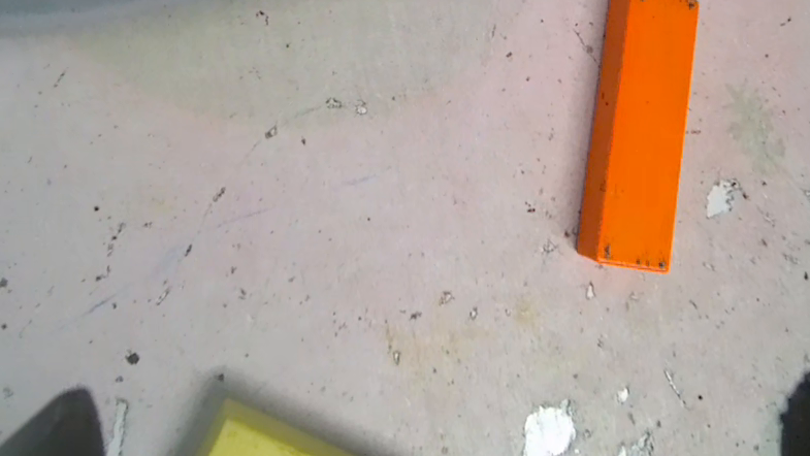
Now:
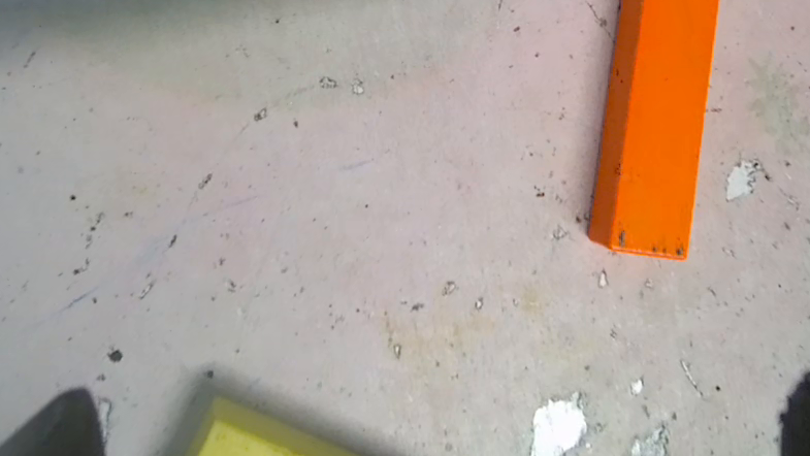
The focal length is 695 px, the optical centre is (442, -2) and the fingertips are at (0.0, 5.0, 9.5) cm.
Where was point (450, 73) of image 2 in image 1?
[447, 95]
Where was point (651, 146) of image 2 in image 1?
[635, 165]
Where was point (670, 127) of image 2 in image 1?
[652, 147]
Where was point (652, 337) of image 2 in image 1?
[637, 348]
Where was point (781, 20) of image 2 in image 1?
[756, 48]
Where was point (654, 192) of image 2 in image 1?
[638, 208]
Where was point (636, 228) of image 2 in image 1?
[621, 242]
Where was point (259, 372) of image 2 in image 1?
[266, 376]
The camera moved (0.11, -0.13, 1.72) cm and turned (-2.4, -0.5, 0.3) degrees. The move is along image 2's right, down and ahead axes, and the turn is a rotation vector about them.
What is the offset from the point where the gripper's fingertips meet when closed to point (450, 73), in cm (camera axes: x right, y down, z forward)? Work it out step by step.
Match in image 1: (447, 95)
Lens distortion: small
Without the rotation = (447, 95) rotated by (2.4, 0.5, -0.3) degrees = (453, 65)
Disparity in y = 65 − 73 = -8 px, too small to triangulate
Estimated depth ≈ 21.5 cm
Right of the camera = (x − centre x) × depth / focal length = (450 − 442) × 21.5 / 695 = 0.2 cm
Down from the camera = (y − centre y) × depth / focal length = (73 − (-2)) × 21.5 / 695 = 2.3 cm
Offset = (right, down, depth) − fingertips = (0.2, 2.3, 21.5) − (0.0, 5.0, 9.5) = (0.2, -2.7, 12.0) cm
Between the fingers? no
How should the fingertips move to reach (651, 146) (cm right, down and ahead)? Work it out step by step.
Match in image 1: (635, 165)
Lens distortion: small, but non-square pixels can throw off triangulation
Estimated depth ≈ 21.8 cm
Right of the camera ≈ 6.6 cm
Down from the camera ≈ 4.3 cm
Offset = (right, down, depth) − fingertips = (6.6, 4.3, 21.8) − (0.0, 5.0, 9.5) = (6.6, -0.7, 12.3) cm
Between the fingers? no
